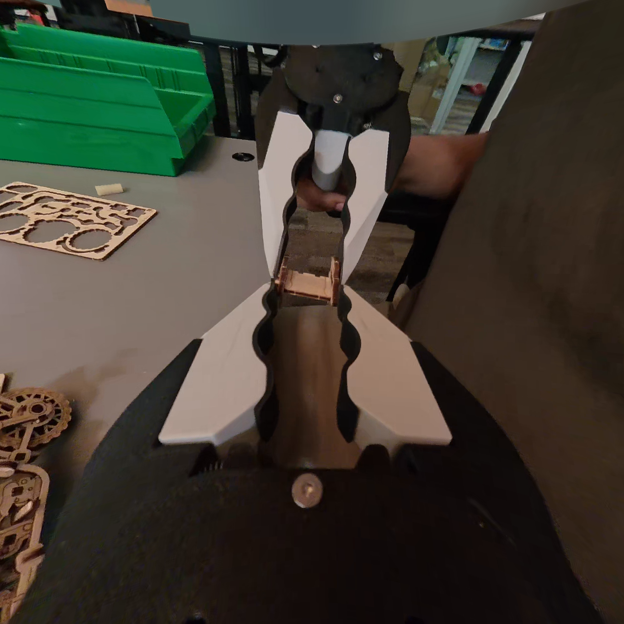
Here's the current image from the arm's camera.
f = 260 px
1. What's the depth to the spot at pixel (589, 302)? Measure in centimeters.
12.4 centimeters
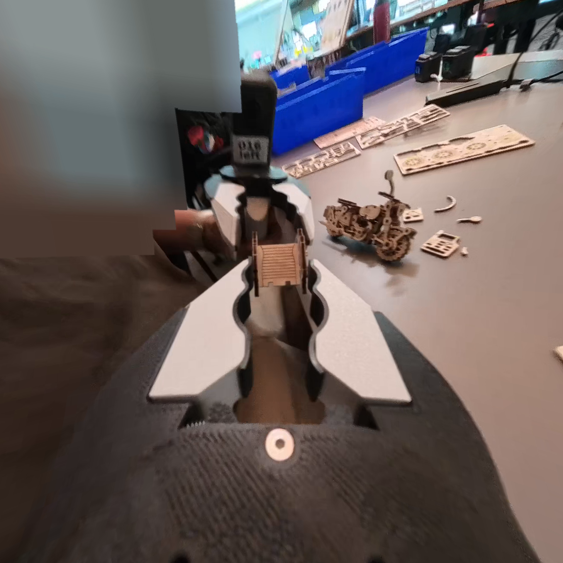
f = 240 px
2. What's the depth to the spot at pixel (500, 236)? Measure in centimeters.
24.3 centimeters
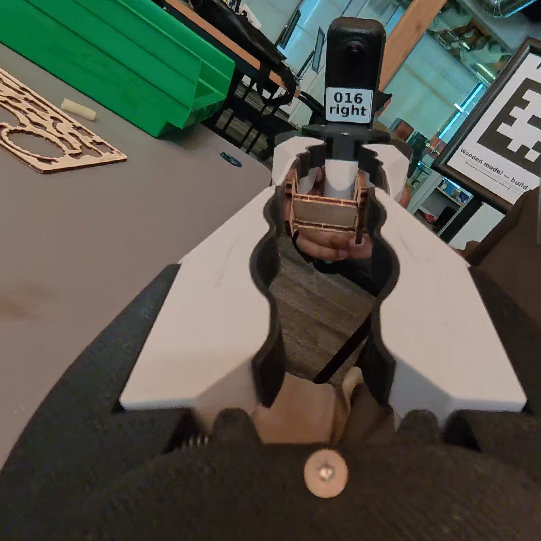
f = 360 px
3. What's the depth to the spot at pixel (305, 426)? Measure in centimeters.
22.4 centimeters
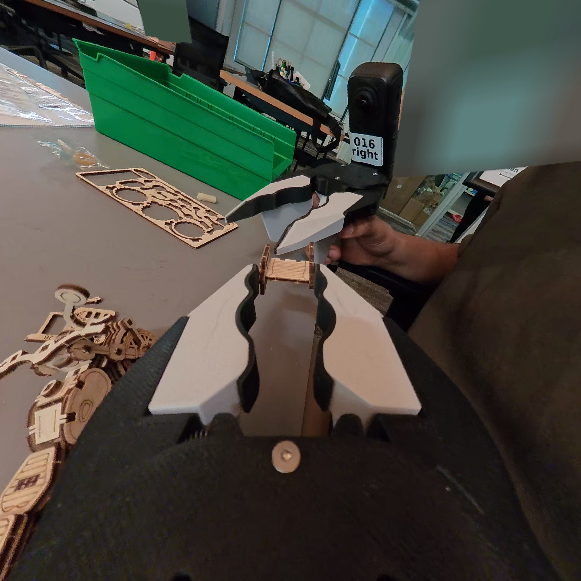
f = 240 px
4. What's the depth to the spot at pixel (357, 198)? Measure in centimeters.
21.7 centimeters
